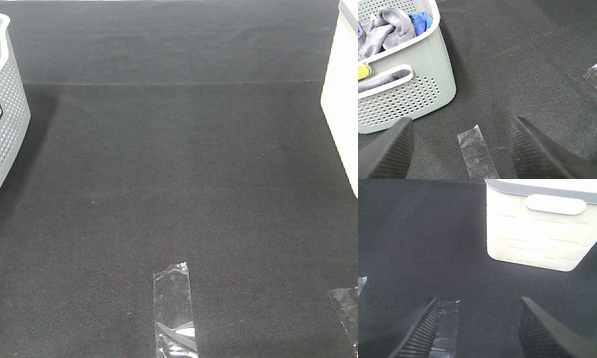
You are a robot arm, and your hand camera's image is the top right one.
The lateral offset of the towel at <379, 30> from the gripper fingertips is 17.9 cm to the left.
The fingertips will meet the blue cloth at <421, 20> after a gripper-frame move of 9.1 cm to the left, 1.9 cm up and 43.3 cm forward.
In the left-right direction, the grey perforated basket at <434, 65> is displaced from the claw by 4.1 cm to the left.
